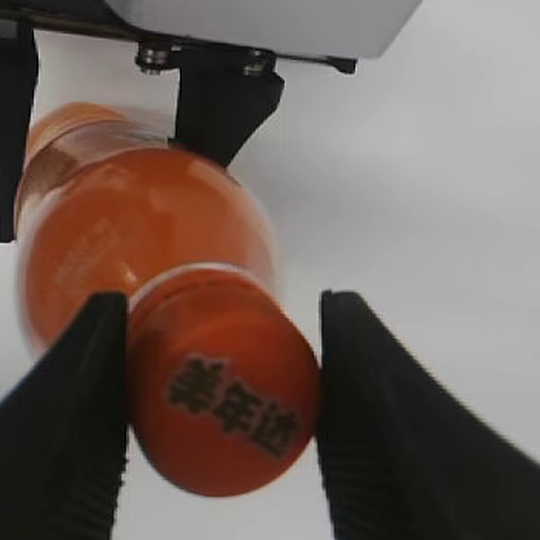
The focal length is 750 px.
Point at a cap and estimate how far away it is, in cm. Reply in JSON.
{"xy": [222, 370], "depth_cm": 10.9}
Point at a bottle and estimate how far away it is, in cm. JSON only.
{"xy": [133, 216], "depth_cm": 15.9}
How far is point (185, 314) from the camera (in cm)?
11.2
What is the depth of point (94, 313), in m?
0.11
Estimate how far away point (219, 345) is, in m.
0.11
